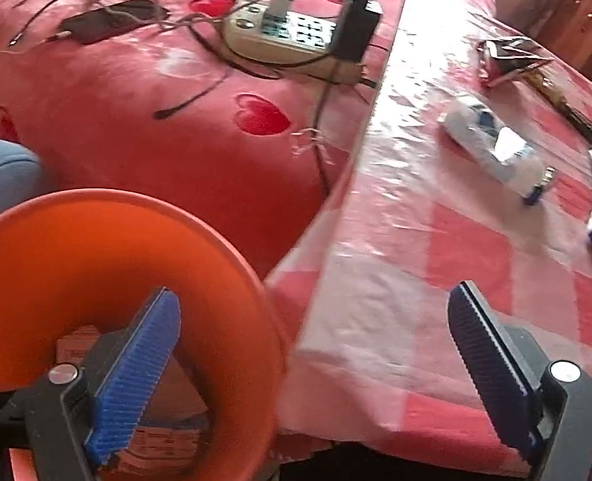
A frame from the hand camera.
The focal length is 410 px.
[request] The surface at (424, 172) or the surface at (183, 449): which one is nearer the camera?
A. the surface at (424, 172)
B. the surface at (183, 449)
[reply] A
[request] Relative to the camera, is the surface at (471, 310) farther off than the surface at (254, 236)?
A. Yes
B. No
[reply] B
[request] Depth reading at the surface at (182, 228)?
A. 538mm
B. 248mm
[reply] B
